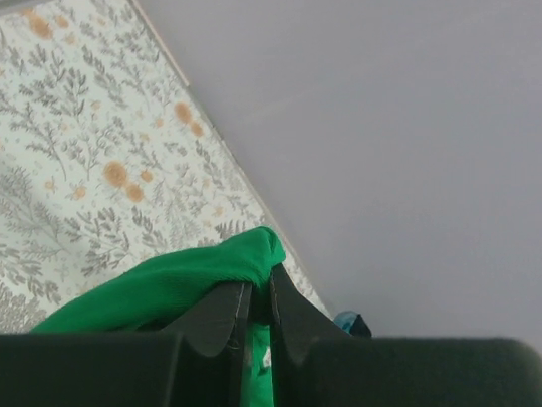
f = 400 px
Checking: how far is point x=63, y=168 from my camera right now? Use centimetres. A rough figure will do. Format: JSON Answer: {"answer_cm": 53}
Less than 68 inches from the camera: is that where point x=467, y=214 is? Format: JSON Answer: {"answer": true}
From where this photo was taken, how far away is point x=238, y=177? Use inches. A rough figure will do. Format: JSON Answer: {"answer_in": 32}
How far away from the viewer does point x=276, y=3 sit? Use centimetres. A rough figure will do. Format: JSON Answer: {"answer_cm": 63}
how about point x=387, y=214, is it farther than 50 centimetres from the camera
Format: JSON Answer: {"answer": true}
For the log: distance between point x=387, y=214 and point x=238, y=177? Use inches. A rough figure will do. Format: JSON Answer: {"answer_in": 12}
